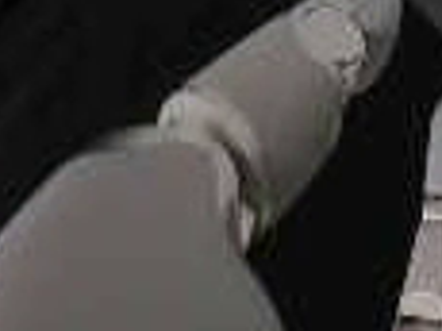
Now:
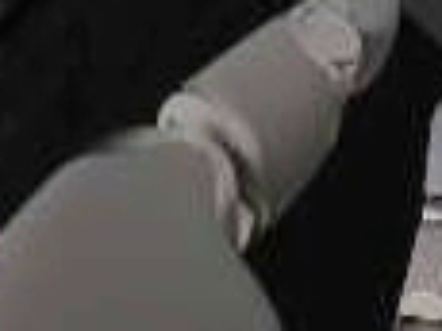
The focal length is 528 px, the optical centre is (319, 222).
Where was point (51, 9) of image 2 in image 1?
out of view
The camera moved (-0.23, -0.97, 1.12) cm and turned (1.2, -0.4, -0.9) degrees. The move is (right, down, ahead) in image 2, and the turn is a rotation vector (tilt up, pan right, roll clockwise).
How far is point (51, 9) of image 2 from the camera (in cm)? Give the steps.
In image 1: out of view, so can't triangulate
Depth ≈ 148.7 cm
